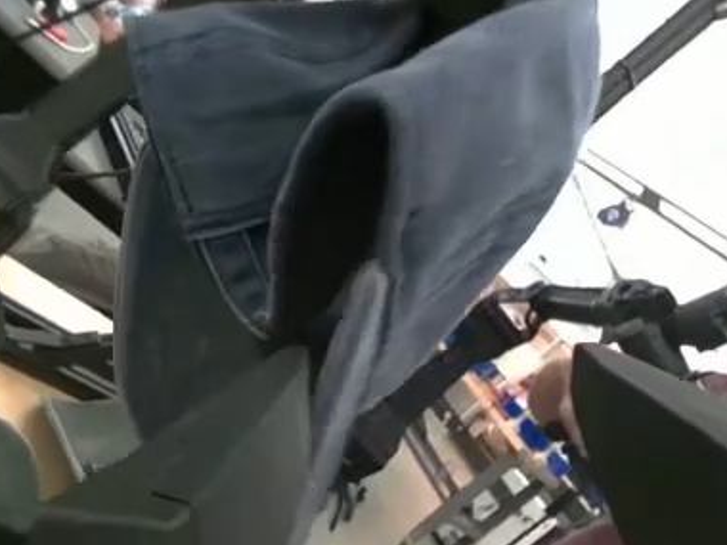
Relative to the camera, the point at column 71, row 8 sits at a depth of 99.9 cm.
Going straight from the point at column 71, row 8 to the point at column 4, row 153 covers 63.9 cm.
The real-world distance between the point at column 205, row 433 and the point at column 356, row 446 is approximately 86.2 cm.
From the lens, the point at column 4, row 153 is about 49.0 cm away.
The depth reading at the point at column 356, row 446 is 90.4 cm.
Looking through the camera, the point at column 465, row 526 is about 400.5 cm away.
